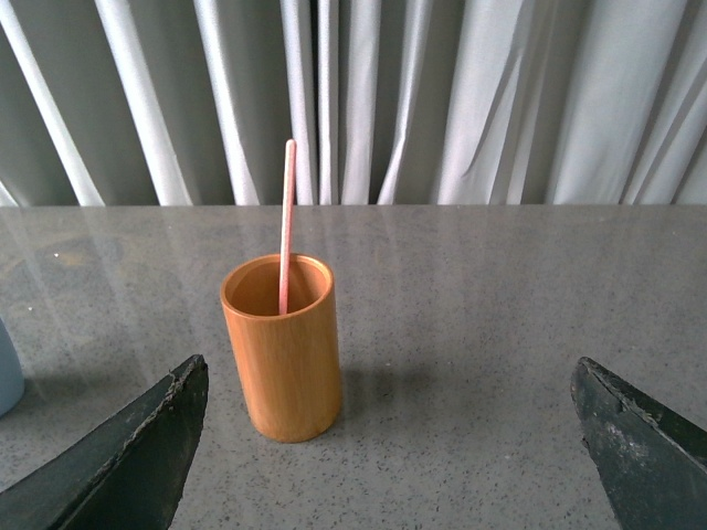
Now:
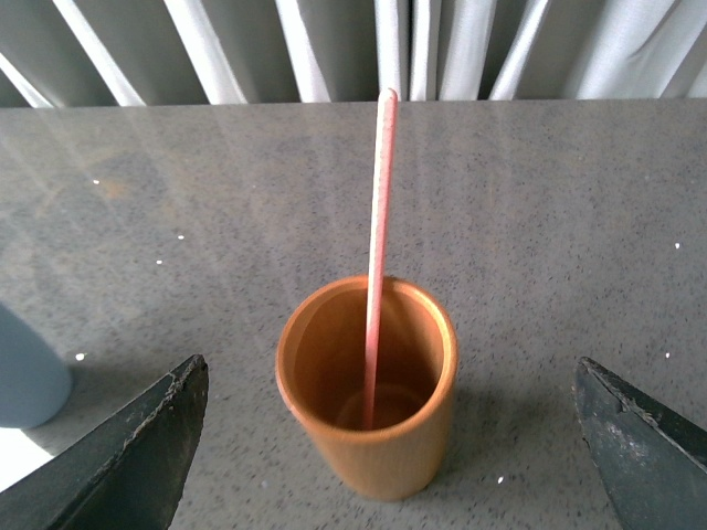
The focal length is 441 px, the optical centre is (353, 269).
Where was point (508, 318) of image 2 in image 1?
[387, 327]
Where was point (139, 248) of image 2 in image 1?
[94, 297]
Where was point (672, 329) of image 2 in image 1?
[496, 327]
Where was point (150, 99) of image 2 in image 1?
[110, 201]
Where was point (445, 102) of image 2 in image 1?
[345, 205]
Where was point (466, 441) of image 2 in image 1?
[356, 400]
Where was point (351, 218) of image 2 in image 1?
hidden
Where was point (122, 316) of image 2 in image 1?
[75, 342]
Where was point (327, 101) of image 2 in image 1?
[257, 204]
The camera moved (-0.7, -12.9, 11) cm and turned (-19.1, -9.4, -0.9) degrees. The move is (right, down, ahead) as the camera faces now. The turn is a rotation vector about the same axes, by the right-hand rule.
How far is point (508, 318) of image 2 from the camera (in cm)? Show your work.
In image 1: (387, 327)
Lens distortion: small
Corrected for the turn = (387, 327) rotated by (19.1, 9.4, 0.9) degrees = (463, 179)
Parallax in y = 179 - 318 = -139 px
Pixels from centre = 179 - 269 = -90 px
Depth = (focal length * move down - pixels from centre * move ahead) / parallax = (441 * (-12.9) - (-90) * 11) / (-139) = (-5688.9 - (-990)) / (-139) = -4698.9 / (-139) = 33.8 cm
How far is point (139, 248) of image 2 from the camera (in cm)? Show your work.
In image 1: (94, 297)
Lens distortion: small
Corrected for the turn = (94, 297) rotated by (19.1, 9.4, 0.9) degrees = (178, 147)
Parallax in y = 147 - 248 = -101 px
Pixels from centre = 147 - 269 = -122 px
Depth = (focal length * move down - pixels from centre * move ahead) / parallax = (441 * (-12.9) - (-122) * 11) / (-101) = (-5688.9 - (-1342)) / (-101) = -4346.9 / (-101) = 43.0 cm
